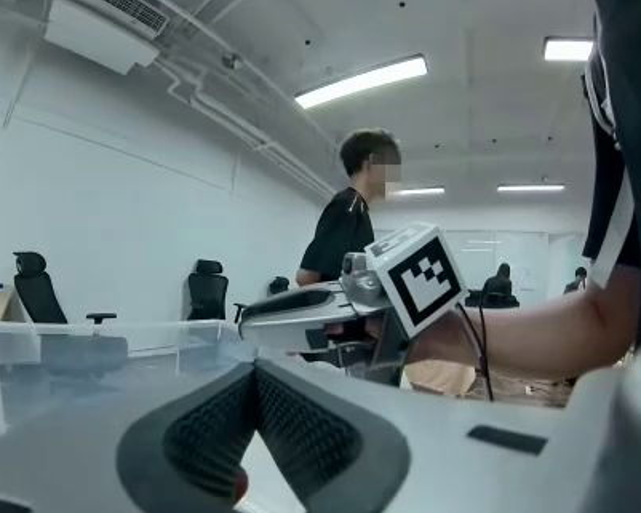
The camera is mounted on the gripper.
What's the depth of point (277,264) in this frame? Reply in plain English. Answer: It's 3.93m away.
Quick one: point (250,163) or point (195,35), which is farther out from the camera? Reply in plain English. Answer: Point (250,163) is deeper.
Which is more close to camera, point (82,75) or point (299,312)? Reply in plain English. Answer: Going with point (299,312).
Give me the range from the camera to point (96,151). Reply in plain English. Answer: Point (96,151) sits about 1.46m away.
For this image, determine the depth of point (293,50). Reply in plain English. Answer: I'd estimate 2.25m.
